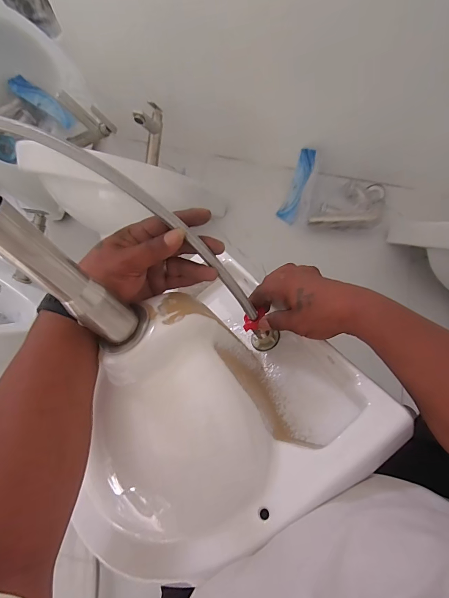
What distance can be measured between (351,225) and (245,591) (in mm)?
795

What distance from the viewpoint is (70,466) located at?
0.941 feet

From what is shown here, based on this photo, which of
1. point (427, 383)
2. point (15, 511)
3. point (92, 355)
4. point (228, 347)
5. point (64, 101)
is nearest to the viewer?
point (15, 511)

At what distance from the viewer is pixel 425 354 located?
0.295 m

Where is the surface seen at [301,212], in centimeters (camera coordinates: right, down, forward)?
(20.6, -22.7, 89.2)

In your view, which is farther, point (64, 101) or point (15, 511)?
point (64, 101)

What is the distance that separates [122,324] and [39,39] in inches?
37.28

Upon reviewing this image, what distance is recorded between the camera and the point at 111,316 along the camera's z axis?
12.08 inches

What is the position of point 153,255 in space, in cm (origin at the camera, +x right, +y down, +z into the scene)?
(-6.7, -4.1, 33.2)

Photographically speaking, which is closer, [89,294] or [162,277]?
[89,294]

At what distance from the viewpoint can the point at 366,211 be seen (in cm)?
84.2

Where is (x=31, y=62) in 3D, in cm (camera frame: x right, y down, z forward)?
(-48.2, -59.4, 92.6)

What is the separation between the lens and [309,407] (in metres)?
0.388

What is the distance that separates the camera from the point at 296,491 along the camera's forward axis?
309mm

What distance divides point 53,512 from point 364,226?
86.1cm

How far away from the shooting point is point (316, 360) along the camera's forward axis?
0.416 metres

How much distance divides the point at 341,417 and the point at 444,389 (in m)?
0.115

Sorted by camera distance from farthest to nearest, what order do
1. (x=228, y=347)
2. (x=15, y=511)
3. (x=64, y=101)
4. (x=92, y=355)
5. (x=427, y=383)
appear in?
(x=64, y=101), (x=228, y=347), (x=92, y=355), (x=427, y=383), (x=15, y=511)

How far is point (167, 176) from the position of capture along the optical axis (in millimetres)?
652

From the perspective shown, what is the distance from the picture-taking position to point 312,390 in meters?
0.398

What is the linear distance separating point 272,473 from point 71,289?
0.821ft

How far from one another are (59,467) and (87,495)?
12.0cm
